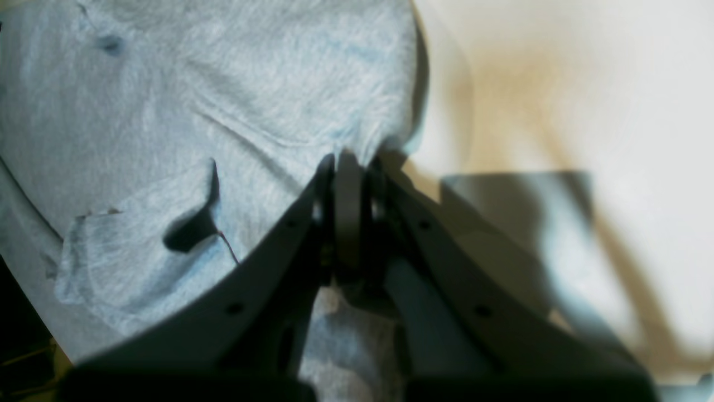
Prompt: Has the surface at (x=635, y=234) got more than 18 centimeters of space between it and the camera? (Y/N)
Response: N

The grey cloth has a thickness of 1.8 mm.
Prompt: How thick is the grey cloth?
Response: 1.8 mm

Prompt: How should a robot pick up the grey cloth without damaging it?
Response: Pinch a fold gently and lift slowly.

Prompt: Answer this for the image: the surface at (x=707, y=250) closer to the camera than the surface at (x=227, y=223)? (Y/N)
Response: Y

Prompt: How far does the camera sit from the fabric at (x=223, y=111)?
Response: 14.5 centimeters

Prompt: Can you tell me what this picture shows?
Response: A dark gripper is at a fold of crumpled grey cloth lying on a pale surface, with shadows falling to the right.

Prompt: Depth check: is the surface at (x=138, y=350) in front of the surface at (x=411, y=252) from the camera's point of view? (Y/N)
Response: Y

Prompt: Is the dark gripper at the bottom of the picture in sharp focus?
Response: No, it looks blurry.

